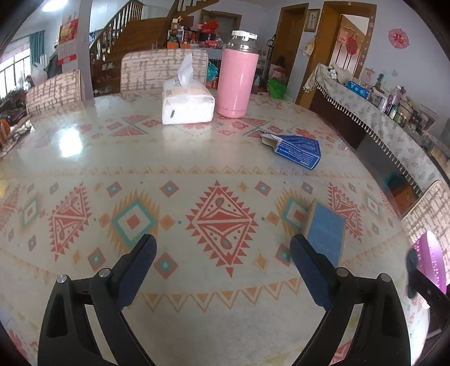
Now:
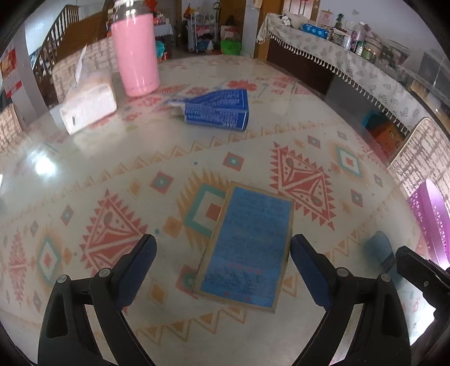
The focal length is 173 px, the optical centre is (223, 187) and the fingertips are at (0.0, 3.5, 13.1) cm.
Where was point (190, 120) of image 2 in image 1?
[279, 152]
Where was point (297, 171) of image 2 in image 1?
[342, 203]
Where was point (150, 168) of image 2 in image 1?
[253, 176]
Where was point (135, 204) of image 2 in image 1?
[244, 197]
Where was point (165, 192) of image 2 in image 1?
[266, 195]
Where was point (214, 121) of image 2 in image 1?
[296, 157]
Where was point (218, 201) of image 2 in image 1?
[300, 209]
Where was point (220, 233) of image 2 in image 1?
[309, 228]
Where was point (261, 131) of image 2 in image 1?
[321, 172]
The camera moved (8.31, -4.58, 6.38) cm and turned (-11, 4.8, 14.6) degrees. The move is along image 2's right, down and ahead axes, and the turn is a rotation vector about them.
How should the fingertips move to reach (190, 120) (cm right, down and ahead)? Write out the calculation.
Same point in image 1: (279, 152)
Lens distortion: too large to triangulate
Estimated depth: about 19.1 cm
Right of the camera: about -3.9 cm
Down from the camera: about -7.9 cm
Offset = (right, down, depth) - fingertips = (-3.9, -7.9, 19.1) - (0.0, 3.5, 13.1) = (-3.9, -11.4, 6.0) cm
If I closed now, would that point be between the fingertips? no
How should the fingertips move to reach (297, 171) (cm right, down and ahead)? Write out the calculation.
Same point in image 1: (342, 203)
Lens distortion: large, but it has little effect on this depth
Without the rotation = (342, 203) rotated by (11, -4.8, -14.6) degrees = (320, 142)
Disparity in y = 142 - 171 = -29 px
Pixels from centre = 142 - 187 = -45 px
Depth = (focal length * move down - pixels from centre * move ahead) / disparity = (173 * (-4.58) - (-45) * 6.38) / (-29) = (-792.34 - (-287.1)) / (-29) = -505.24 / (-29) = 17.4 cm
Right of the camera: about 7.9 cm
Down from the camera: about -1.7 cm
Offset = (right, down, depth) - fingertips = (7.9, -1.7, 17.4) - (0.0, 3.5, 13.1) = (7.9, -5.2, 4.3) cm
If I closed now, would that point be between the fingertips? no
